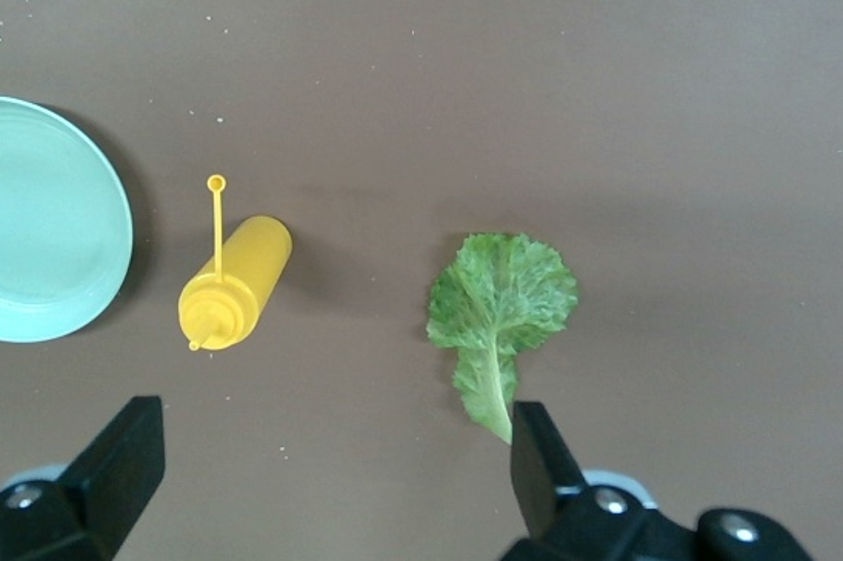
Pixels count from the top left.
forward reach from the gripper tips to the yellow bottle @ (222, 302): 17.6 cm
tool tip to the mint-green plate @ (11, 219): 43.3 cm
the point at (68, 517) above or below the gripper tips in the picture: below
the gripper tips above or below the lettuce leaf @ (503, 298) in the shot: below
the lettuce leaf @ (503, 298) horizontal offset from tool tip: right 11.1 cm
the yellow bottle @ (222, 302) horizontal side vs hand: left
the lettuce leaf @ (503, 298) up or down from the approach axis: down
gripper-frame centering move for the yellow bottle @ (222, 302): left 7.9 cm / down 2.0 cm
